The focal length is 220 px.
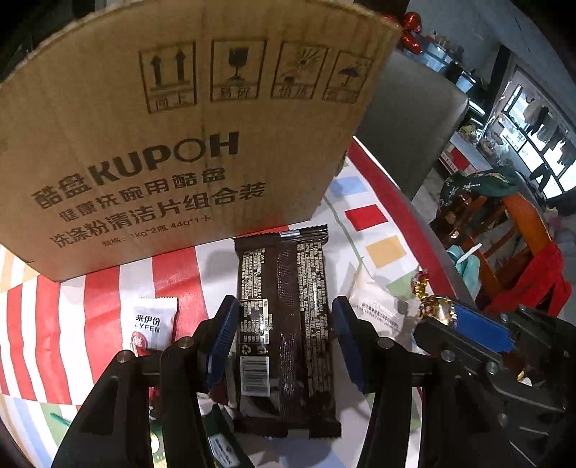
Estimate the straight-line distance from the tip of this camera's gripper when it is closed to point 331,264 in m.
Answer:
0.052

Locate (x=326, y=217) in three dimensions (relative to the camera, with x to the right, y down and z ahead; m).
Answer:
(0.035, -0.023, 0.182)

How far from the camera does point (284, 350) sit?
0.104 metres

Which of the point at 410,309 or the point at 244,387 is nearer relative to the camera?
the point at 244,387

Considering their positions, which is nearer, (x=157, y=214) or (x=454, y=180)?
(x=157, y=214)

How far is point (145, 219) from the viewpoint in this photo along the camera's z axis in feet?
0.330

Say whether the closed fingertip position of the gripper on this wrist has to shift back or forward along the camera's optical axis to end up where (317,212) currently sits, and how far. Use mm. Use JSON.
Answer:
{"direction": "forward", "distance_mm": 52}

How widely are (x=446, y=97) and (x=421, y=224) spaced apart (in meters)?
0.435

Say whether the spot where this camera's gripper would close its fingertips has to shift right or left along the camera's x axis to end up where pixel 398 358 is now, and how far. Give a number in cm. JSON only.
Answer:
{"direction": "right", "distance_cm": 4.1}

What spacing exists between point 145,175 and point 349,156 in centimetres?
21.4

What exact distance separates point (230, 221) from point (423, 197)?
1628 millimetres

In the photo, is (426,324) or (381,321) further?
(381,321)

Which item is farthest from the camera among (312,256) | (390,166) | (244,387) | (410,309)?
(390,166)

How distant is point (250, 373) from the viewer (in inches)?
3.88

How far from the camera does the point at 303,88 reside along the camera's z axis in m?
0.066

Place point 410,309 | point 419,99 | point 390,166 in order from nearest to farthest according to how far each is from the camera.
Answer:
point 410,309
point 419,99
point 390,166

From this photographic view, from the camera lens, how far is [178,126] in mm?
63

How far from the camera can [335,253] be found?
0.550 ft

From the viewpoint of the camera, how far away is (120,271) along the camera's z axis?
5.09 inches

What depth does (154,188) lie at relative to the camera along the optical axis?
85mm

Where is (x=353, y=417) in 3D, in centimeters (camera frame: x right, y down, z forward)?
(4.6, 11.7, 11.2)

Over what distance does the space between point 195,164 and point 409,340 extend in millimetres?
174

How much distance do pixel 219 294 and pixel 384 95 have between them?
617 millimetres

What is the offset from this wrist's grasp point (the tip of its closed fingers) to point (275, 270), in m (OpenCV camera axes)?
(-0.005, -0.021, -0.009)

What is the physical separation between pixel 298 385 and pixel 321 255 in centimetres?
7.3

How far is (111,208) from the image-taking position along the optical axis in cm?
8.2

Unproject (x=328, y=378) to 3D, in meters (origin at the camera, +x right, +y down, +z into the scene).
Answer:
(0.022, 0.068, 0.097)
